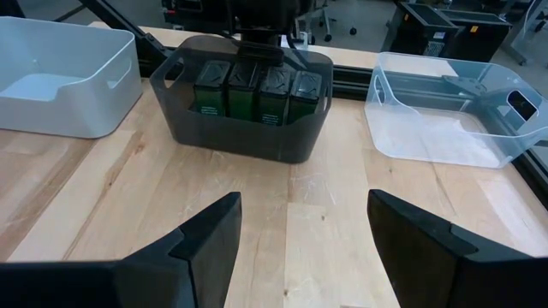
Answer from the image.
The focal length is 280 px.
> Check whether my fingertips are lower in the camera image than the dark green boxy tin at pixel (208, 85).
yes
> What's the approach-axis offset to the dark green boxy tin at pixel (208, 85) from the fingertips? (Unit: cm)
19.4
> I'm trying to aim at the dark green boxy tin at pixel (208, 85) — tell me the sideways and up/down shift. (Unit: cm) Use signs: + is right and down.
[-7.9, -2.4]
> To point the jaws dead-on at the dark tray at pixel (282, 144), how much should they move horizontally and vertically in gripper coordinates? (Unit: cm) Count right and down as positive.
[-0.2, 4.1]
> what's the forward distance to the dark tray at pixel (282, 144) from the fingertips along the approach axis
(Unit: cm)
19.7
